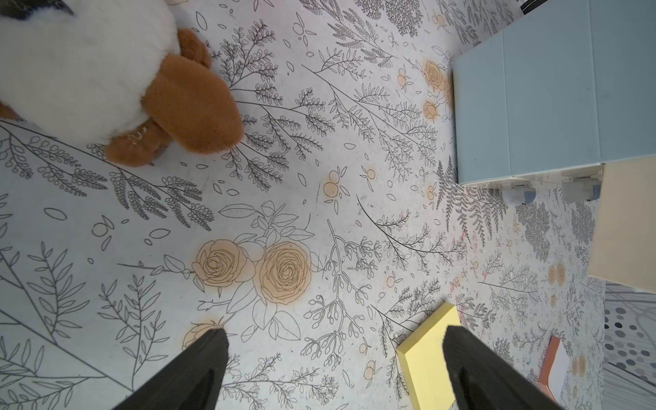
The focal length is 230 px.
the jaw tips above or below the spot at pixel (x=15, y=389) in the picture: above
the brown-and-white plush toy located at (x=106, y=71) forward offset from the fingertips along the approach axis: 42 millimeters
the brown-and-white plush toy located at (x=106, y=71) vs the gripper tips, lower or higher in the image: higher
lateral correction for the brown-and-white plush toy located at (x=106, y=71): left
